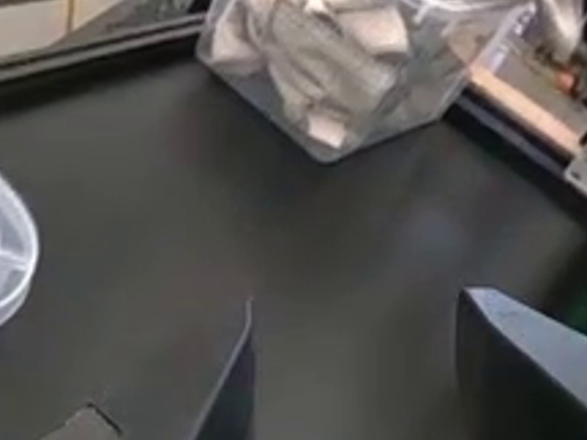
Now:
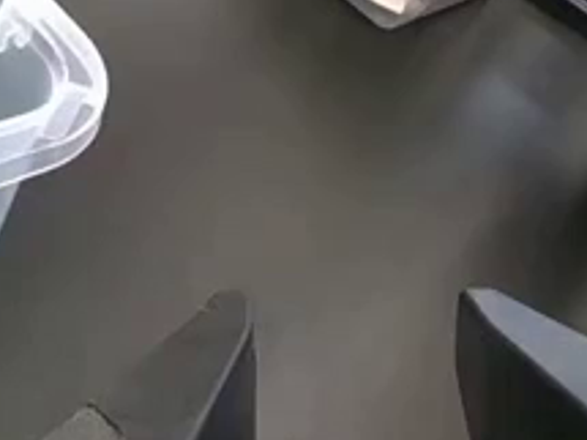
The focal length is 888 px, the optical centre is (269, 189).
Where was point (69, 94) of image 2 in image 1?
[0, 260]
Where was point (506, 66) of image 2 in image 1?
[441, 197]
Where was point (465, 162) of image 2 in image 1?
[399, 294]
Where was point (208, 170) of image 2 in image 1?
[145, 305]
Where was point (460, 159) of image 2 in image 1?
[393, 292]
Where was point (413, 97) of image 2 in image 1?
[349, 229]
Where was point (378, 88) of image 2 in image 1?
[315, 221]
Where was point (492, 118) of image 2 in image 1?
[426, 250]
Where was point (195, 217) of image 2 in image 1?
[129, 353]
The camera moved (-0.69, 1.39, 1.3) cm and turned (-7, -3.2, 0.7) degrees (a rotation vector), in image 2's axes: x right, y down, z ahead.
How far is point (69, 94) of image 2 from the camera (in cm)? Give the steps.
Match in image 1: (0, 260)
Lens distortion: small
With the camera's turn undone = (0, 260) rotated by (7, 3.2, -0.7) degrees = (54, 154)
Parallax in y = 154 - 94 = 60 px
Pixels from centre = 154 - 189 = -35 px
Depth = (focal length * move down - pixels from centre * move ahead) / parallax = (888 * 1.39 - (-35) * 1.3) / 60 = (1234.32 - (-45.5)) / 60 = 1279.82 / 60 = 21.3 cm
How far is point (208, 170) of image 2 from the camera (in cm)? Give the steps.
Match in image 1: (145, 305)
Lens distortion: small
With the camera's turn undone = (145, 305) rotated by (7, 3.2, -0.7) degrees = (197, 197)
Parallax in y = 197 - 170 = 27 px
Pixels from centre = 197 - 189 = 8 px
Depth = (focal length * move down - pixels from centre * move ahead) / parallax = (888 * 1.39 - 8 * 1.3) / 27 = (1234.32 - 10.4) / 27 = 1223.92 / 27 = 45.3 cm
